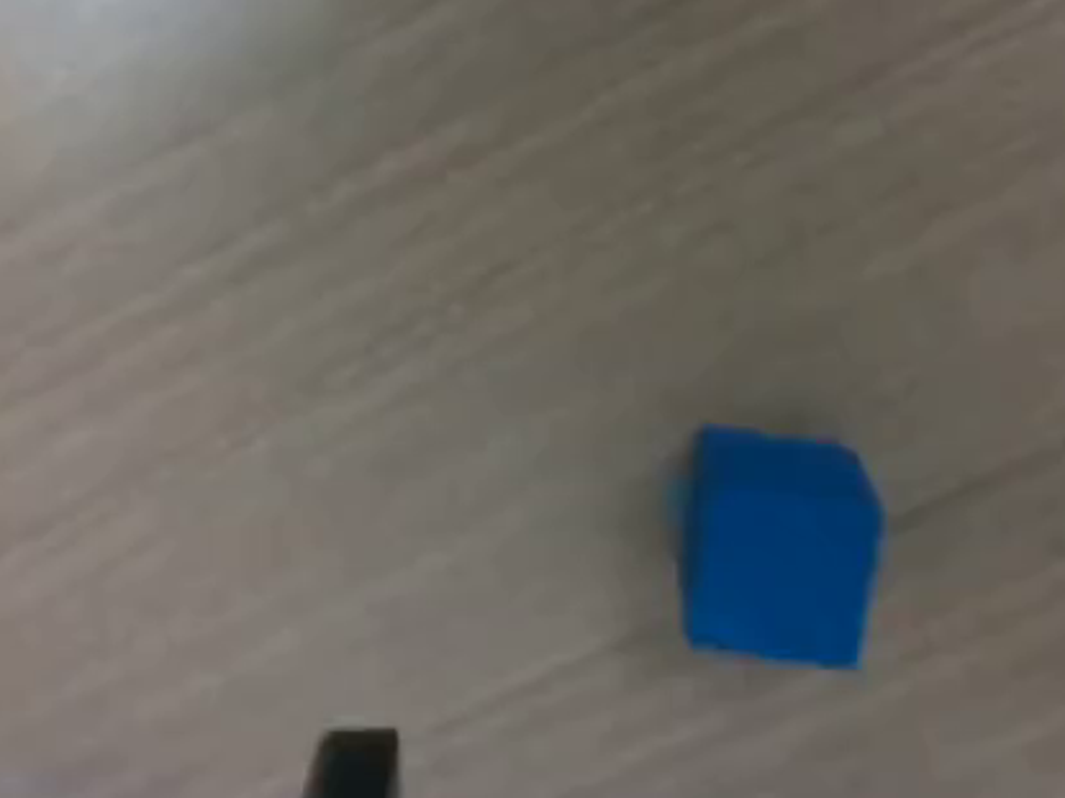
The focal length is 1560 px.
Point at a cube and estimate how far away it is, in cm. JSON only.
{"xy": [781, 524], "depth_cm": 22.3}
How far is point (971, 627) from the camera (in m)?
0.253
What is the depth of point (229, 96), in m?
0.244
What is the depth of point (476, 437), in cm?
25.2
